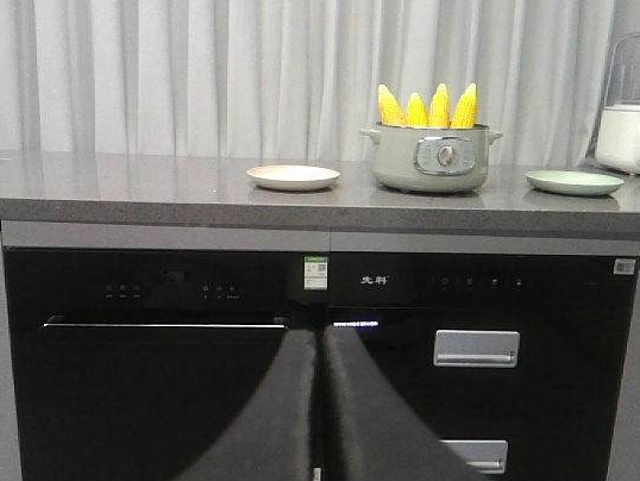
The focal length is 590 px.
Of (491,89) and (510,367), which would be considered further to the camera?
(491,89)

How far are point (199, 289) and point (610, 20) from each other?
130.5cm

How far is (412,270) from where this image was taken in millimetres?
1106

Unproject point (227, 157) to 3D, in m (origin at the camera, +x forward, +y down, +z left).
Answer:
(1.650, -0.233, 0.259)

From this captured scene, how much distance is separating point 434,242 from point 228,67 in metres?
0.826

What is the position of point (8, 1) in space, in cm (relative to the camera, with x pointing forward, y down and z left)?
(152.6, -62.4, 81.2)

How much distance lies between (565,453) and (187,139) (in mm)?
1202

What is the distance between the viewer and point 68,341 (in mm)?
1088

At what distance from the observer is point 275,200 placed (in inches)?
42.88

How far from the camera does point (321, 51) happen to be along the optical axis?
159.2 cm

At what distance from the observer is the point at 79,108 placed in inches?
64.57

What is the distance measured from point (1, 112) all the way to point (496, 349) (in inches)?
55.23

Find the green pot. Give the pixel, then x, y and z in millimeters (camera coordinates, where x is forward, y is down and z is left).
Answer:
[432, 158], at (1126, -156, -215)

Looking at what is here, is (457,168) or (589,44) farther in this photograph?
(589,44)

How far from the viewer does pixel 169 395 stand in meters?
1.131

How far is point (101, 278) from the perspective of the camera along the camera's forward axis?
42.32 inches

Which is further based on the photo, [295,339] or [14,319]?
[14,319]

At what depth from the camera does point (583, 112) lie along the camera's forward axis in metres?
1.667
